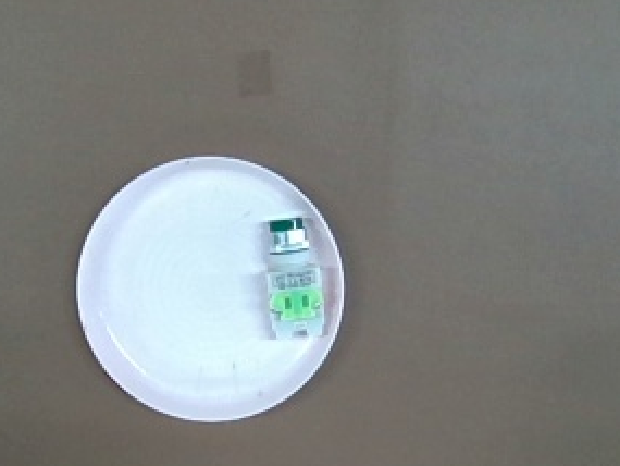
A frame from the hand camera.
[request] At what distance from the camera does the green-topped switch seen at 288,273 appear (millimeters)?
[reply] 574
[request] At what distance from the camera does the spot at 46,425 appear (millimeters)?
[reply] 592
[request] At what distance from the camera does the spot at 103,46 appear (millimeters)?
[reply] 583
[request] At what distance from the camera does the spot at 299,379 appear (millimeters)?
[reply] 596
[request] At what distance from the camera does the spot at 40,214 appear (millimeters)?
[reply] 585
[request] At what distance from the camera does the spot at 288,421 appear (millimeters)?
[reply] 605
